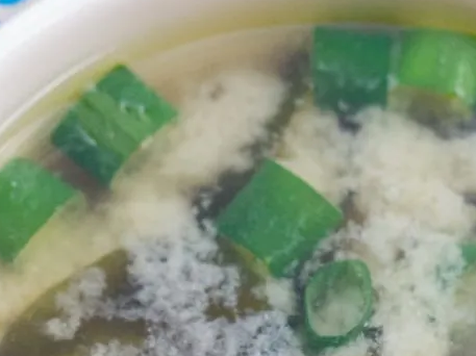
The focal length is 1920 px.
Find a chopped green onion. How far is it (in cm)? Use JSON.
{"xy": [277, 220], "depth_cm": 21.5}
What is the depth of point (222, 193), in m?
0.220
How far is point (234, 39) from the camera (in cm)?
23.0
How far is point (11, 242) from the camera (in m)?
0.217
